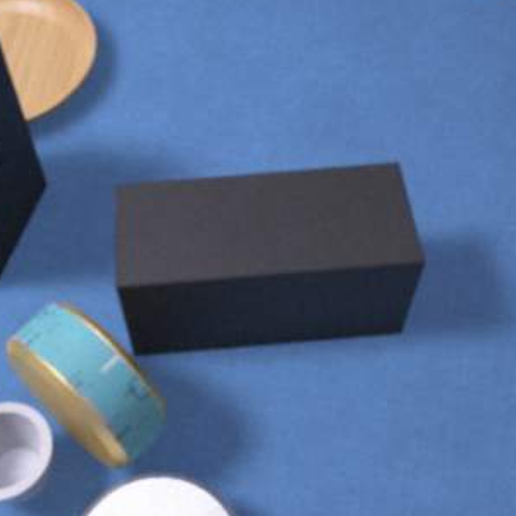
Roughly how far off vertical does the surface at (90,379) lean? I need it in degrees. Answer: 67
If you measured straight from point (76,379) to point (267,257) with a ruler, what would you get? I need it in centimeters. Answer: 11.0
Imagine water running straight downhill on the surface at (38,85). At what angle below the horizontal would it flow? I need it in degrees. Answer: 0
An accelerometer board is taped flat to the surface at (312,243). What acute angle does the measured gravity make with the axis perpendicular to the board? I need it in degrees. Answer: 0
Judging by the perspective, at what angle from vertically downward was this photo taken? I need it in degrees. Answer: 33
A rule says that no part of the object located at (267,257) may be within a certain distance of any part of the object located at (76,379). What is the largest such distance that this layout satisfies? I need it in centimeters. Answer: 2.0
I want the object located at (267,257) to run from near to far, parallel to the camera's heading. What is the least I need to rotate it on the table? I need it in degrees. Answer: 83
